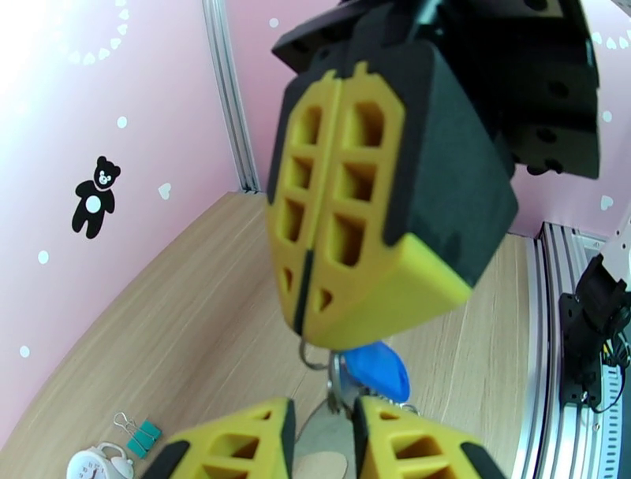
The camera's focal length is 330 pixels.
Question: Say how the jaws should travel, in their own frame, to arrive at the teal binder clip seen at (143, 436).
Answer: left by 22.8 centimeters, down by 26.7 centimeters, forward by 10.8 centimeters

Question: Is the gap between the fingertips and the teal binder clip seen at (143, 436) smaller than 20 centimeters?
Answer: no

